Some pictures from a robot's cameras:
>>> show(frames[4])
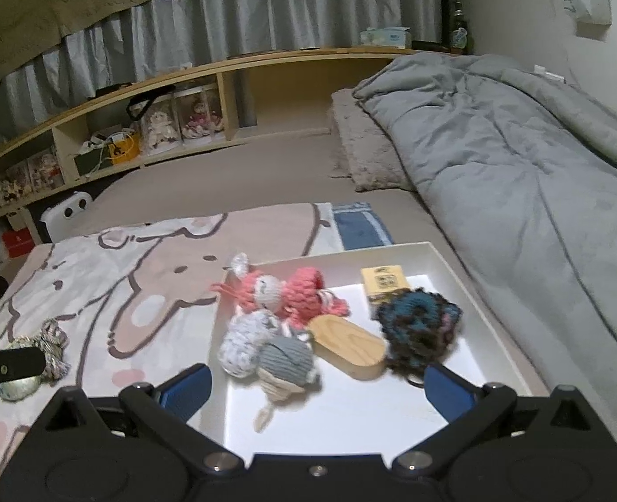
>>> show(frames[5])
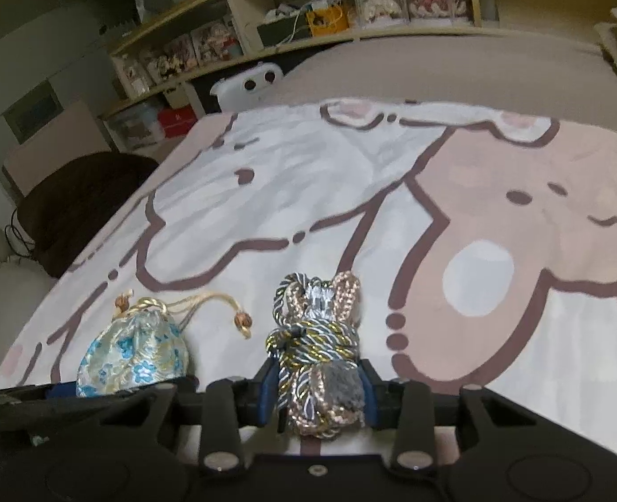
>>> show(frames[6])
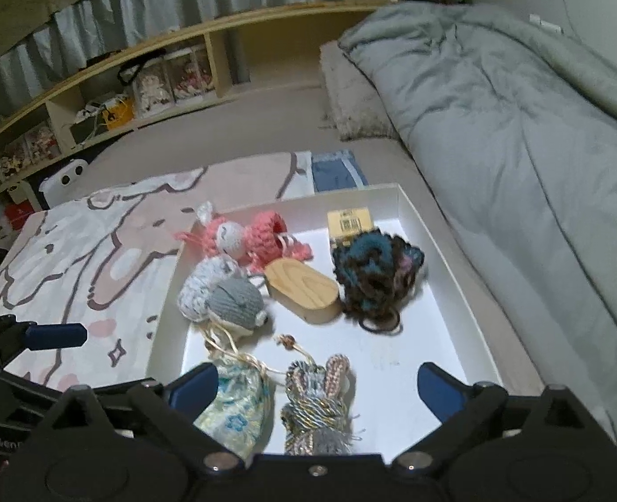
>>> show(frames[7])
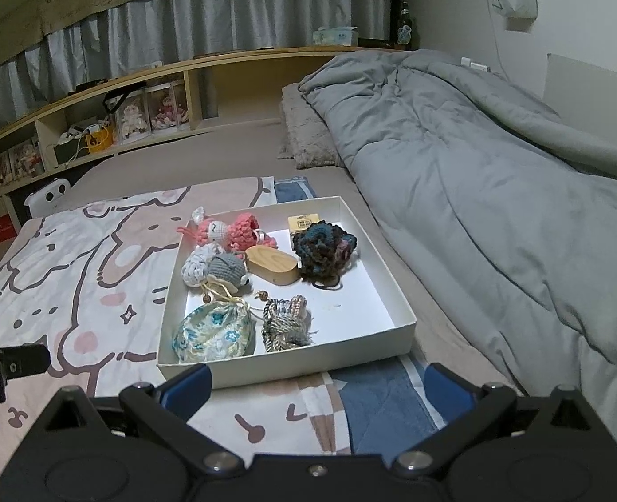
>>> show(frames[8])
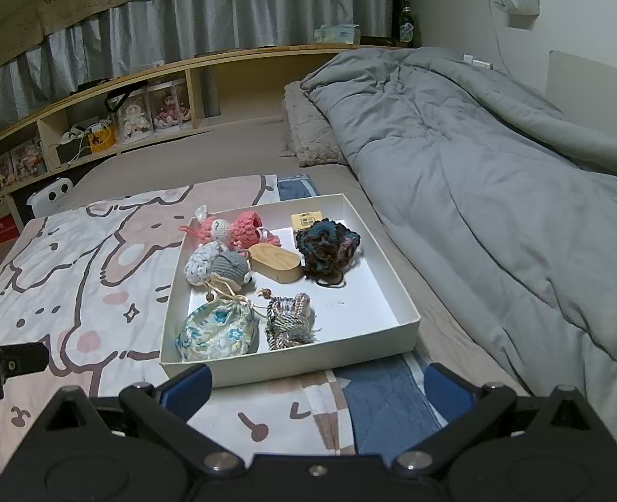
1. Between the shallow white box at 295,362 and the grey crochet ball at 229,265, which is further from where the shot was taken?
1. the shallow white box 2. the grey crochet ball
2.
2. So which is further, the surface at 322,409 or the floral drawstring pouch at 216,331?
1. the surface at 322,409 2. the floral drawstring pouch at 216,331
2.
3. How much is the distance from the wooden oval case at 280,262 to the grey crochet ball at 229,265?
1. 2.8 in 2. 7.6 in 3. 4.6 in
1.
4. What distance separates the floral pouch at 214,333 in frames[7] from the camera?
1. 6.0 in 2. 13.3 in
2.
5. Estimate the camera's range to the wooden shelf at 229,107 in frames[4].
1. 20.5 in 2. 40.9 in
2.
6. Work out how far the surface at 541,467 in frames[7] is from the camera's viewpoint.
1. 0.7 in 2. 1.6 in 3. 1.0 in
2.
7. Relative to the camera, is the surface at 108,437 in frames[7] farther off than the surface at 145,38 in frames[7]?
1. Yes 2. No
2.
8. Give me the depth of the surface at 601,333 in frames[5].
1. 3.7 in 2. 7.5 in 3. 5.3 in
3.
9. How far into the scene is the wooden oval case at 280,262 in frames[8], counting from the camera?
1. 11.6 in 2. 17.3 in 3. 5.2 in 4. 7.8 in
2.
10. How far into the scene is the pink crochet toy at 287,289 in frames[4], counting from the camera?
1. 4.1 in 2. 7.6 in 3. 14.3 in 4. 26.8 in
3.
